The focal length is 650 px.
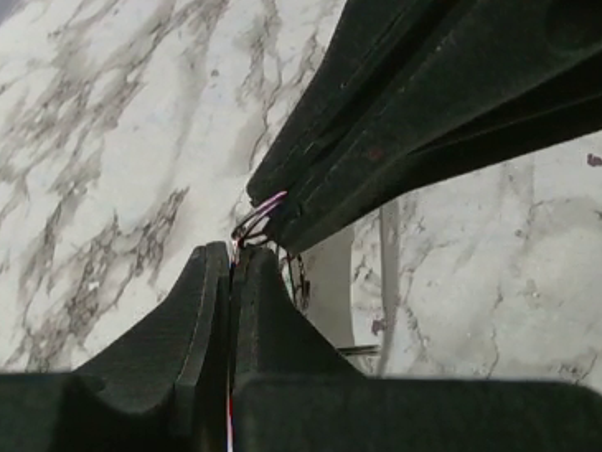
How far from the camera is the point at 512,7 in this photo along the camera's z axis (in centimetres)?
8.6

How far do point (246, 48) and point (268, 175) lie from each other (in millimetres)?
385

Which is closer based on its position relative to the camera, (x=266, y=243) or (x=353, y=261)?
(x=266, y=243)

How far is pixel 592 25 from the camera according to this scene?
8.1 cm

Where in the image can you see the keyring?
(263, 216)

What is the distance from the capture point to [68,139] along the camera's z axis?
50.9 cm

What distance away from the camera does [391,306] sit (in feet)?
1.189

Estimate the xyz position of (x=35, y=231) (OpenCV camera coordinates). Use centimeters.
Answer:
(-19.8, 0.4, 47.1)

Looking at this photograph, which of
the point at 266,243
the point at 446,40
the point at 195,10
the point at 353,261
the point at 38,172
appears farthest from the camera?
the point at 195,10

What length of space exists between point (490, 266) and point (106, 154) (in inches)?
11.55

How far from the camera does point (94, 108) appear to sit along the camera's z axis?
51.6 cm

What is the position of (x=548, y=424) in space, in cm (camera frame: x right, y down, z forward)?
(1.3, 1.0, 3.4)

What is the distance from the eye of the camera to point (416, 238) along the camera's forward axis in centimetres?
37.7

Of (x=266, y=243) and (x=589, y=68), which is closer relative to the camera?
(x=589, y=68)

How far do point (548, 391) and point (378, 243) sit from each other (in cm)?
34.8

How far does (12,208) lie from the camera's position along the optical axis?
49.1 cm

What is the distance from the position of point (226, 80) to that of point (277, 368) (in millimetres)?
427

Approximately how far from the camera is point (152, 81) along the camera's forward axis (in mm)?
510
